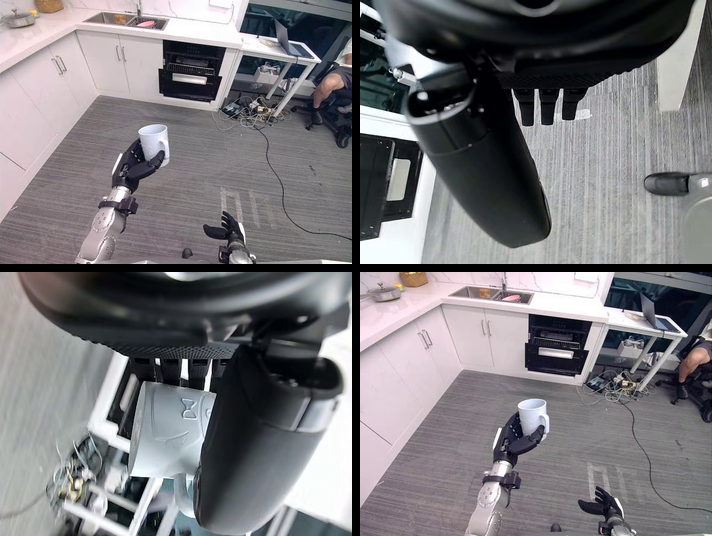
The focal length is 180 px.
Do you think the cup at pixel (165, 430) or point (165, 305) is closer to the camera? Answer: Point (165, 305), by the look of it.
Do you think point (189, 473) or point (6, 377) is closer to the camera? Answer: Point (189, 473), by the look of it.
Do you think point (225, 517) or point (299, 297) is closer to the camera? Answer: Point (299, 297), by the look of it.
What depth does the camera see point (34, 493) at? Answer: Somewhere near 1.256 m.
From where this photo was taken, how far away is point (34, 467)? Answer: Approximately 1.168 m.
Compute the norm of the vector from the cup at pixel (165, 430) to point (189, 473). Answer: About 0.030 m apart.
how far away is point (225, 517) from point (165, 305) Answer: approx 0.075 m
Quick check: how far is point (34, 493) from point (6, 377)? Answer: 0.903 m
